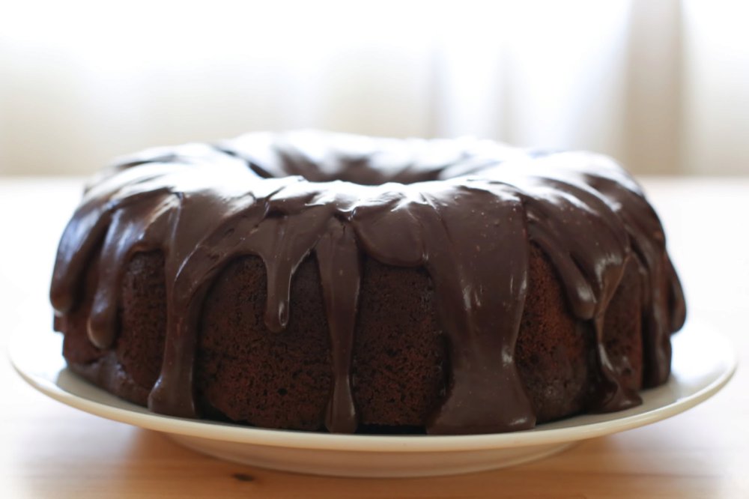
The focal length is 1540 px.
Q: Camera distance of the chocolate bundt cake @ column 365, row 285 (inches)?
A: 23.8 in
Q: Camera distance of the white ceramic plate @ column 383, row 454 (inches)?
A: 23.1 in
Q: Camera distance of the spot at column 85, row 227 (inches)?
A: 26.4 in
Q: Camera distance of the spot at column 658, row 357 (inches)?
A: 26.6 in
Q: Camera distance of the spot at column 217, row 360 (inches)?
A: 24.6 in
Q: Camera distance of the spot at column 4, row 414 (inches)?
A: 26.9 in
